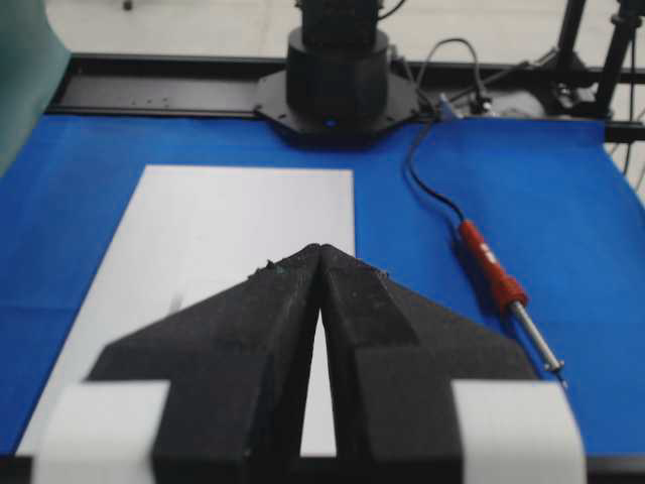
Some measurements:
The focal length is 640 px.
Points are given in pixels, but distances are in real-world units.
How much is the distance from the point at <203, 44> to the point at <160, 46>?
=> About 12.9 centimetres, straight-line.
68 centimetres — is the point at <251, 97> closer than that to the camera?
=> Nope
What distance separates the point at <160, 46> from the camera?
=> Estimated at 197.2 centimetres.
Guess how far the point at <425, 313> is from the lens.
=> Roughly 9.5 centimetres from the viewpoint.
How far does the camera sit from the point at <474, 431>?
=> It's roughly 6.4 centimetres from the lens.
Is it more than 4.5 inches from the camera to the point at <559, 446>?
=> Nope
